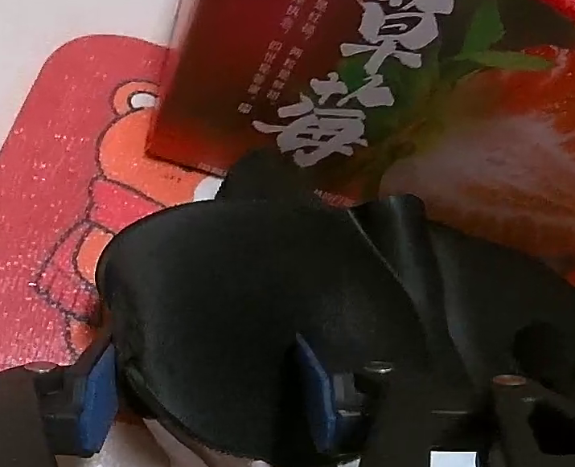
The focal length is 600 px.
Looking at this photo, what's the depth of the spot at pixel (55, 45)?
24.8 cm.
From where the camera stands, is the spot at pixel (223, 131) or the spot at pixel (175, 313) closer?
The spot at pixel (175, 313).
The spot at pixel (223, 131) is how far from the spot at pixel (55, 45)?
9.7 cm.
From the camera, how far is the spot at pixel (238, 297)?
15.1 cm.
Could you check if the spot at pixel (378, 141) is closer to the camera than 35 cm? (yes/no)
Yes.
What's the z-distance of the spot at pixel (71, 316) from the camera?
18.4 cm.
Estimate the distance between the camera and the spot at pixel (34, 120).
22.0 cm.
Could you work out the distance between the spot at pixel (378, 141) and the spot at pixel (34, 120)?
13.4 cm.
